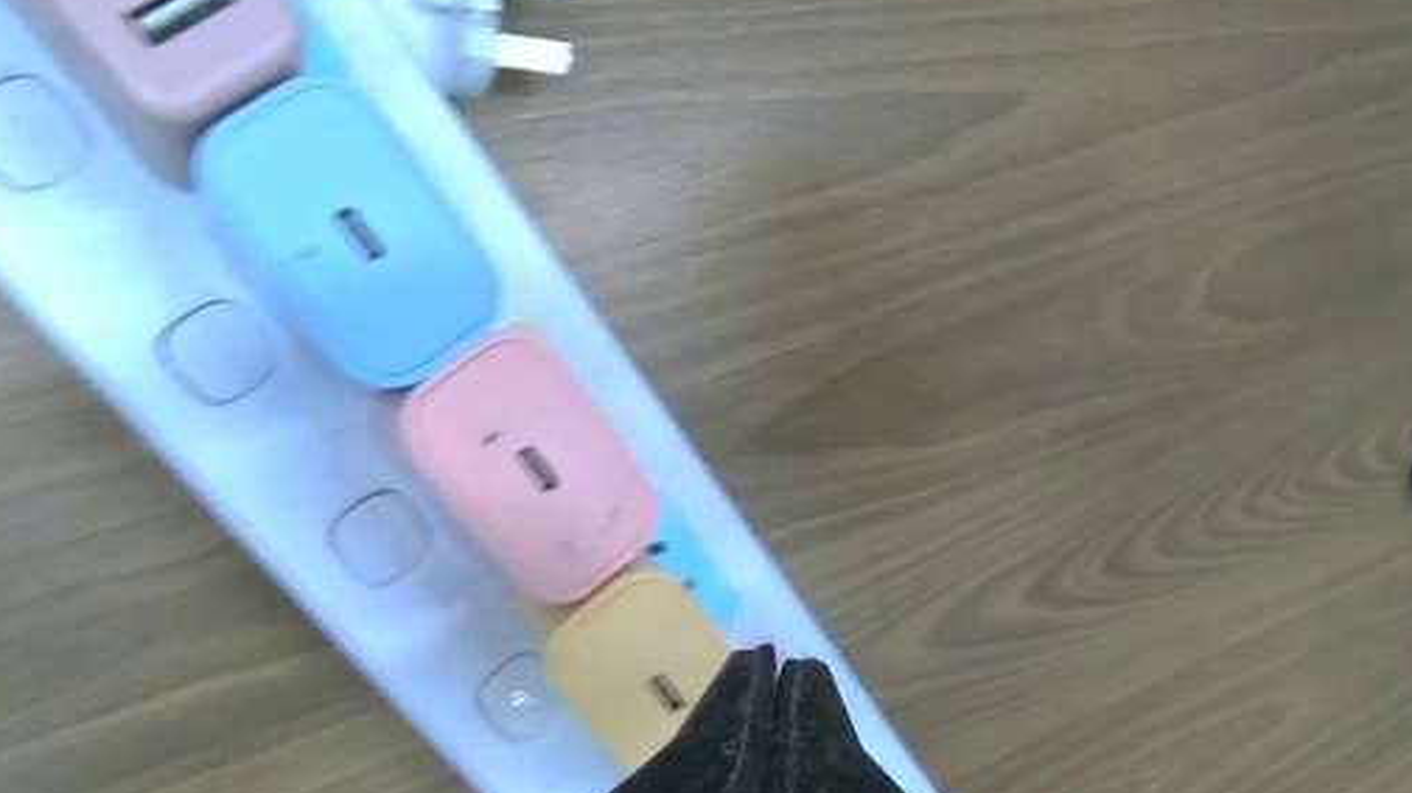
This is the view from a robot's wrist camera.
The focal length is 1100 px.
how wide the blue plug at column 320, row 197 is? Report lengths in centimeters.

2.7 centimeters

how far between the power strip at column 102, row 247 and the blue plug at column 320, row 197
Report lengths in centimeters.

5.2 centimeters

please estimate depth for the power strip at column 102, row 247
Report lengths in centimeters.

17.6 centimeters

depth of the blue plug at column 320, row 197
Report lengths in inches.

6.0 inches

